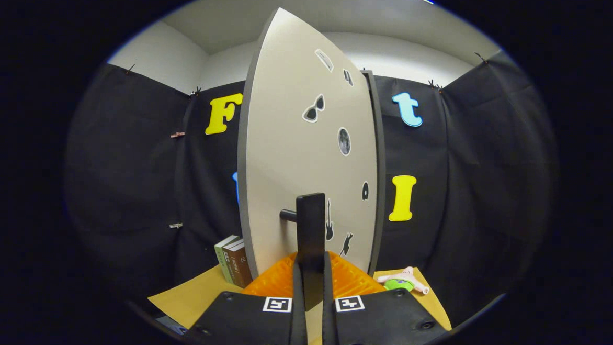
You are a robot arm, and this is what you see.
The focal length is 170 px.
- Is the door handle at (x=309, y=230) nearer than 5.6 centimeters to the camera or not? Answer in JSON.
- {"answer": false}
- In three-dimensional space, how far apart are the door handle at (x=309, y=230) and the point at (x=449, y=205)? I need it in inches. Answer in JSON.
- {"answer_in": 42.0}
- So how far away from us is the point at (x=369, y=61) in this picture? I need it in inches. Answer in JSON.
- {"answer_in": 34.9}
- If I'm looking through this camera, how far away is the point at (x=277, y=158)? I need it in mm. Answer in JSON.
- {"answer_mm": 152}
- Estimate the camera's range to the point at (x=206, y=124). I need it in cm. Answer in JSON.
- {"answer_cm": 90.3}
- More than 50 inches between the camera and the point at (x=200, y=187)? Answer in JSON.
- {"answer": false}
